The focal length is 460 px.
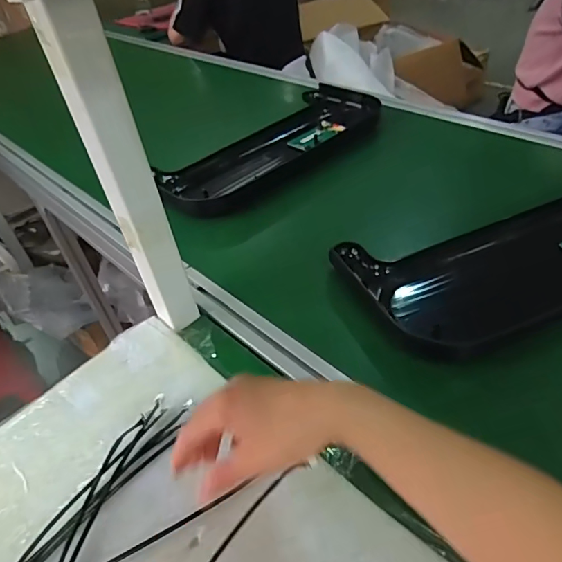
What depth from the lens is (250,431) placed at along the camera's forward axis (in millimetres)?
304

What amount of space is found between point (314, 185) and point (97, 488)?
0.61m

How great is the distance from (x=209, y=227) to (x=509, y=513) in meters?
0.60

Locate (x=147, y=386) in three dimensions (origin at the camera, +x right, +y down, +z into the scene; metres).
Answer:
(-0.148, 0.117, 0.509)

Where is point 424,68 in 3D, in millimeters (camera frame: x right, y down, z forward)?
(677, -999, 2168)

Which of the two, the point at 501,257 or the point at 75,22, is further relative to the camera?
the point at 501,257

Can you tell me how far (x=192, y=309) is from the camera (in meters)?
0.57

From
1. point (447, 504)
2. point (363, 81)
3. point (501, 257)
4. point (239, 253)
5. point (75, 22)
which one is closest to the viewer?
point (447, 504)

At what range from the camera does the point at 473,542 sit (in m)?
0.30

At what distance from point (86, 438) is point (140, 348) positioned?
4.80 inches

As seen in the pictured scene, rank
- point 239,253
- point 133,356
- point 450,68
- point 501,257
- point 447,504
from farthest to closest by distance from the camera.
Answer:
point 450,68, point 239,253, point 501,257, point 133,356, point 447,504

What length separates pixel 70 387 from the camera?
52.1 cm

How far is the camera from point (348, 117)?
94.6cm

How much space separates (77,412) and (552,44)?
3.888ft

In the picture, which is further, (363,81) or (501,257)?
(363,81)

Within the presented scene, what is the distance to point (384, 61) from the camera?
169.8 cm

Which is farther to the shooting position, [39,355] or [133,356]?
[39,355]

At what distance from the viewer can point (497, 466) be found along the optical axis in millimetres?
296

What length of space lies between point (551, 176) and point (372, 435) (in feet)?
2.02

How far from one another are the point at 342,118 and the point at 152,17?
137.7cm

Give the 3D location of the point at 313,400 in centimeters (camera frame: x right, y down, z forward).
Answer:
(2.1, 8.0, 30.7)

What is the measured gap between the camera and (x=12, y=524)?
405 mm

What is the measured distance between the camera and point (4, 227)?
5.336ft
